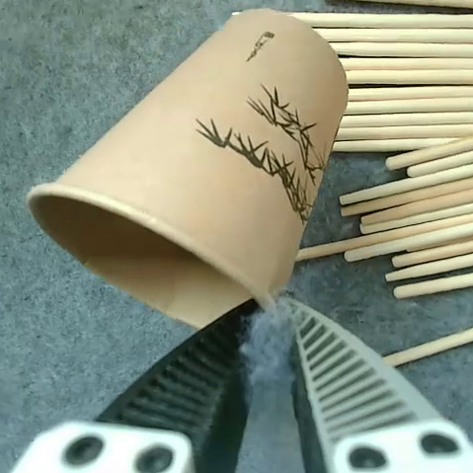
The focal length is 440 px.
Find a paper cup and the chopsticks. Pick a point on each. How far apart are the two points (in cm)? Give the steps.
Paper cup: at (198, 158), depth ≈ 10.6 cm
Chopsticks: at (464, 177), depth ≈ 19.1 cm
Offset across the image ≈ 9.7 cm
Depth offset = 19.1 - 10.6 = 8.5 cm
Total distance = √(offset across the image² + depth offset²) = √(9.7² + 8.5²) = 12.9 cm
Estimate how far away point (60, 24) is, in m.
0.239
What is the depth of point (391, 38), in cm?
18.9
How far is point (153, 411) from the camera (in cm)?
8.5
